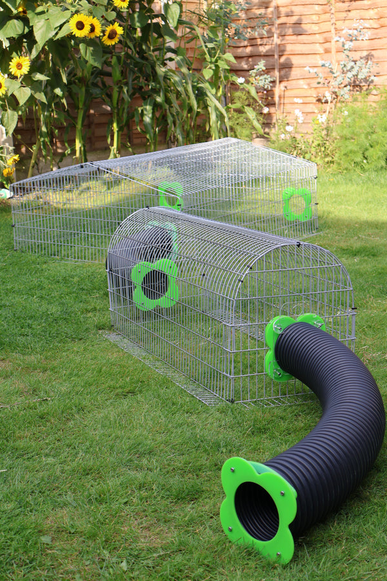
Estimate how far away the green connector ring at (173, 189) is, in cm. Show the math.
Endpoints: (176, 182), (176, 210)
True span ≈ 22.4 cm
Apparent span = 210 - 182 = 28 px
Focal length ≈ 590 px
Depth = focal length · true span / apparent span = 590 · 22.4 / 28 = 472.0 cm
